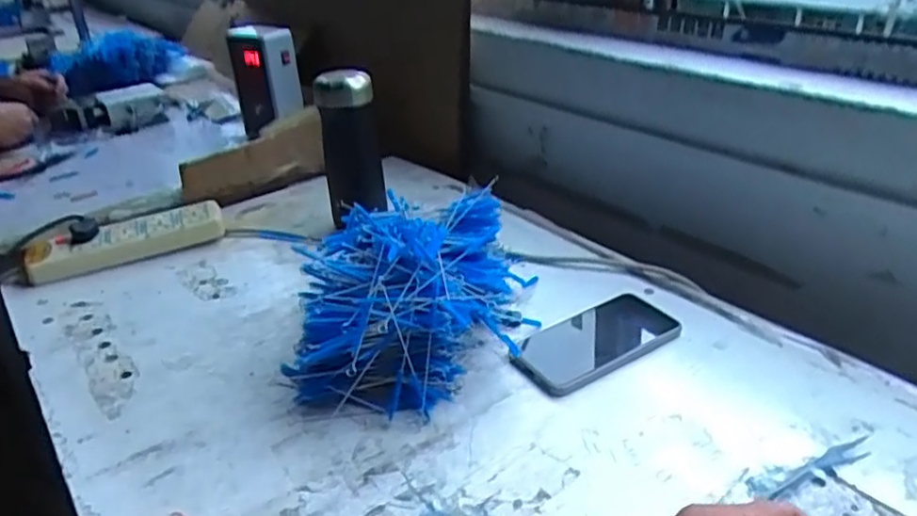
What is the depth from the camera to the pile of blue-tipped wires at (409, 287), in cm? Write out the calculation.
Edges: (302, 322), (539, 322)
True size parallel to the image plane ≈ 22.5 cm
Apparent size = 539 - 302 = 237 px
Focal length ≈ 660 px
Distance = focal length × true size / apparent size = 660 × 22.5 / 237 = 62.7 cm
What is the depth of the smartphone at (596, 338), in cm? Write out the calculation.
Edges: (527, 377), (661, 310)
True size parallel to the image plane ≈ 14.5 cm
Apparent size = √((661 - 527)² + (377 - 310)²) = 150 px
Distance = focal length × true size / apparent size = 660 × 14.5 / 150 = 63.8 cm
